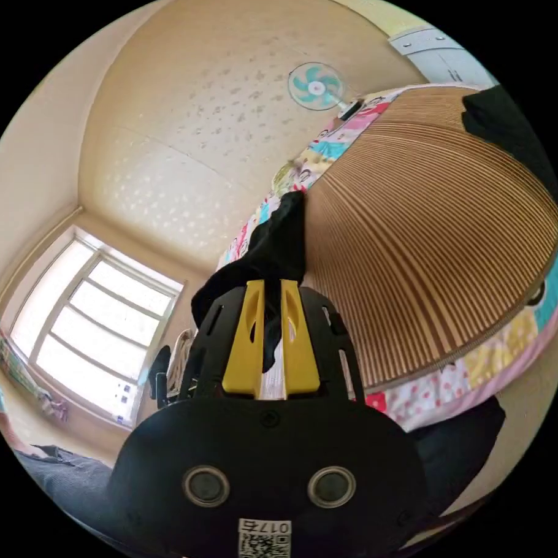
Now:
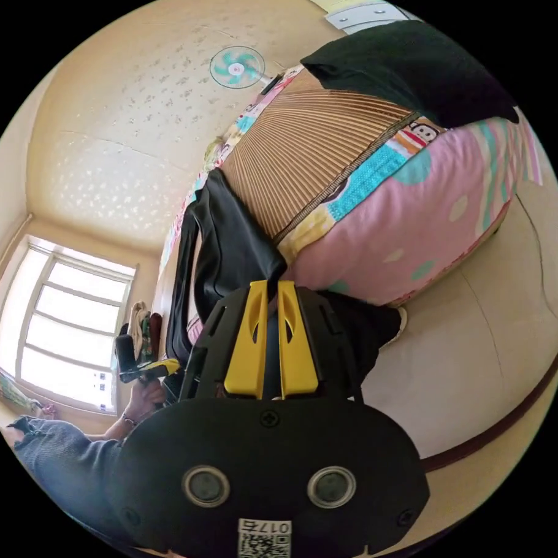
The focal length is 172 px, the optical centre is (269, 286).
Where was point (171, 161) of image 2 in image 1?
[237, 180]
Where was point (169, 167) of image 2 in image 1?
[234, 187]
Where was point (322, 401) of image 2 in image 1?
on the gripper
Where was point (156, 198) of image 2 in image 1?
[216, 218]
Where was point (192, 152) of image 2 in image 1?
[260, 174]
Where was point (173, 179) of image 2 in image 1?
[237, 200]
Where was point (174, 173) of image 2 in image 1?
[239, 194]
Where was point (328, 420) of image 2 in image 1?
on the gripper
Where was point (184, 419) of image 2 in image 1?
on the gripper
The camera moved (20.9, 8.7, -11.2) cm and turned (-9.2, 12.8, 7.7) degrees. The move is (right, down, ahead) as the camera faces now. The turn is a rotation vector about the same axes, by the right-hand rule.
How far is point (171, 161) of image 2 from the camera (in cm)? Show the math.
Match in image 1: (237, 180)
Lens distortion: too large to triangulate
Estimated depth ≈ 118.8 cm
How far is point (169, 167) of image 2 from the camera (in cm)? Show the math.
Match in image 1: (234, 187)
Lens distortion: too large to triangulate
Estimated depth ≈ 123.3 cm
